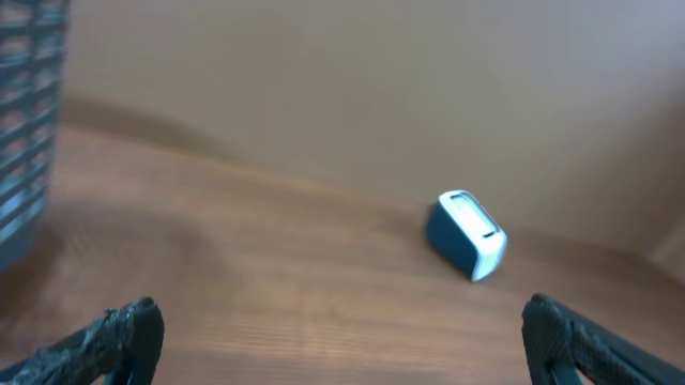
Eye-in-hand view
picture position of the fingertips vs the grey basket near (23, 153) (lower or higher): lower
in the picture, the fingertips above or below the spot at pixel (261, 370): above
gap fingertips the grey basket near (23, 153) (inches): 11
